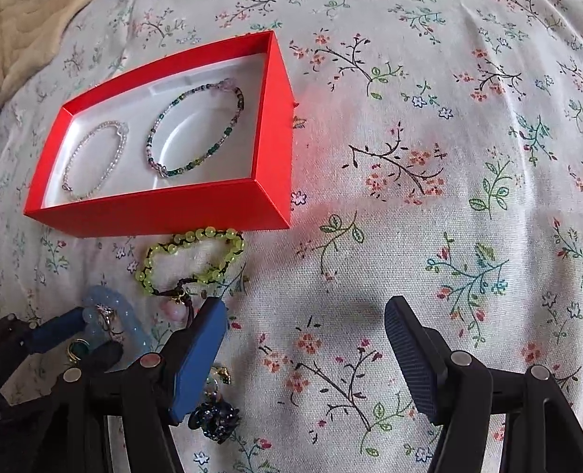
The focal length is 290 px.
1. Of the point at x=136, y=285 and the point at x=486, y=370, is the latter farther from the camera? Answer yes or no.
No.
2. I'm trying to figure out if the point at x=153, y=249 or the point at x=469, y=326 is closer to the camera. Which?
point at x=469, y=326
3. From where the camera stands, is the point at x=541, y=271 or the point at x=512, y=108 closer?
point at x=541, y=271
